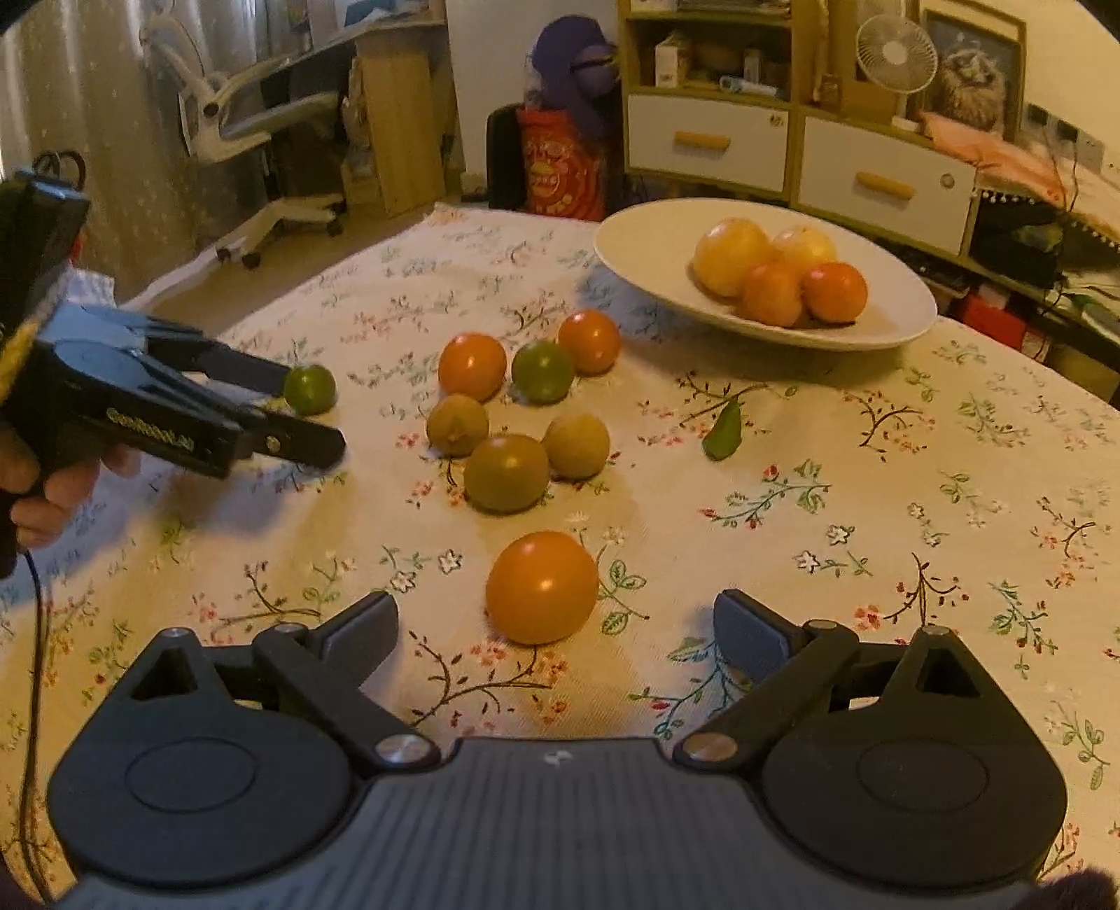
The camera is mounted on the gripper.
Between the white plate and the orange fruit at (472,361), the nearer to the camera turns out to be the orange fruit.
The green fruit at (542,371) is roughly 1.1 inches across.
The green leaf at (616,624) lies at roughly 6.3 inches from the camera.
